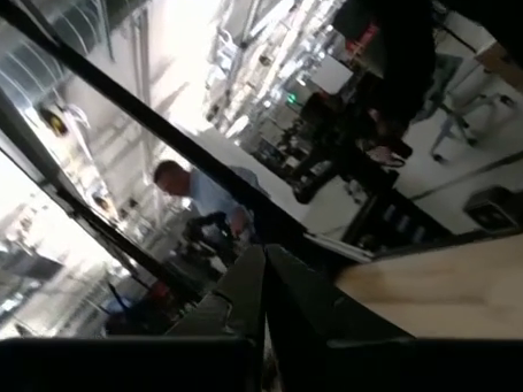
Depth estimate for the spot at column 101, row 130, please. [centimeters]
399.9 centimeters

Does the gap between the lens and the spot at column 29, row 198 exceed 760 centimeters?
No

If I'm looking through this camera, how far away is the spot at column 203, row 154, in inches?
31.8 inches

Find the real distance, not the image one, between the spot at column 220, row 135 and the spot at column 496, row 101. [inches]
121.3 inches

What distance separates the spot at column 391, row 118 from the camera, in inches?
30.0 inches

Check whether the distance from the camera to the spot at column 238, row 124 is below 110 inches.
No

